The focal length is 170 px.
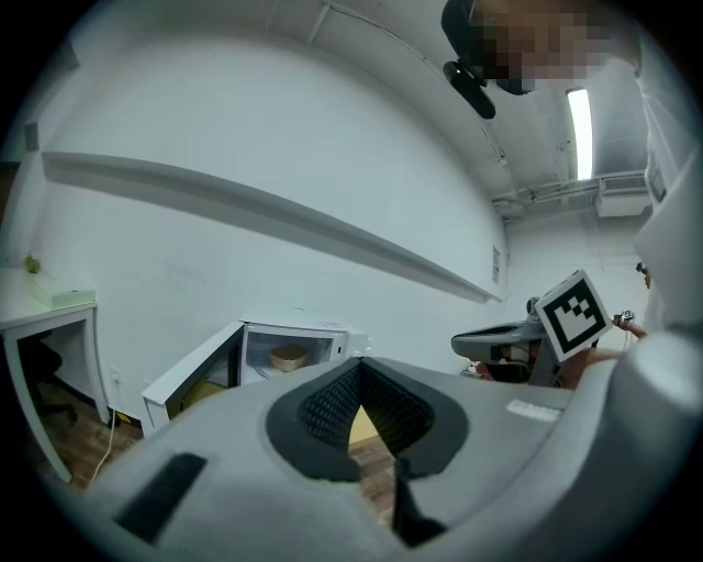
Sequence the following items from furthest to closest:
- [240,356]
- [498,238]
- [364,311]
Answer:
1. [498,238]
2. [364,311]
3. [240,356]

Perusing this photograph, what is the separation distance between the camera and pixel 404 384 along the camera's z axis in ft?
0.237

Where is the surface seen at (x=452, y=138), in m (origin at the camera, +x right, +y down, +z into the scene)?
(1.232, -1.777, 1.517)

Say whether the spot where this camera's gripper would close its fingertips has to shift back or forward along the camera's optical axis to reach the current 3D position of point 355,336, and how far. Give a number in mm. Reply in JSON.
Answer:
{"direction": "forward", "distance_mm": 478}

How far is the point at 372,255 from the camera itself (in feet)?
3.827

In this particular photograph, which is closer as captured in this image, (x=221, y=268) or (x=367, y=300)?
(x=221, y=268)

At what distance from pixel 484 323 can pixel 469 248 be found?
154.9 cm

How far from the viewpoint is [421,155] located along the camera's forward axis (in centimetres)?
125.0

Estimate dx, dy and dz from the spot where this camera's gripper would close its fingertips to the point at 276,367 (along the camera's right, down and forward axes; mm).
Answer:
(-306, 283, 451)

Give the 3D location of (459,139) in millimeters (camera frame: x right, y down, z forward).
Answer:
(1327, -1762, 1489)

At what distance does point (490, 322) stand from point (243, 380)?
3521 millimetres

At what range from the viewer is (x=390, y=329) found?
4.082ft

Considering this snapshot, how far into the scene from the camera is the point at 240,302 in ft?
2.482

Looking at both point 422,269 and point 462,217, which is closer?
point 422,269

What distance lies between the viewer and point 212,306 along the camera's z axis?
2.245 feet

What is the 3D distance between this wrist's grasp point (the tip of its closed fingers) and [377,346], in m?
1.172

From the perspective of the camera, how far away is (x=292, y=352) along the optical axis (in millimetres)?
629

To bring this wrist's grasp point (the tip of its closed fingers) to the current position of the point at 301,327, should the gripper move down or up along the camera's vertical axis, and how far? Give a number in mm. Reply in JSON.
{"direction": "down", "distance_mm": 104}

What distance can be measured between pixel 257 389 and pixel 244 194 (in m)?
0.970

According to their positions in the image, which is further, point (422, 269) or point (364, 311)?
point (422, 269)

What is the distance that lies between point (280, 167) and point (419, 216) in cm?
100.0

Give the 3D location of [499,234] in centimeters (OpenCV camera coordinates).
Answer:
(264.8, -83.5, 239.1)

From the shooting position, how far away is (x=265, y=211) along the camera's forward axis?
81.7cm

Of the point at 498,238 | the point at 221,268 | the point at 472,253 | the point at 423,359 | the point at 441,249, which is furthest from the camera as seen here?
the point at 498,238

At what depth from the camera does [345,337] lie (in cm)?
58.0

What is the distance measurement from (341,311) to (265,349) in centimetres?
50.2

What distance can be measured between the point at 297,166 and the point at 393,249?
2.683 ft
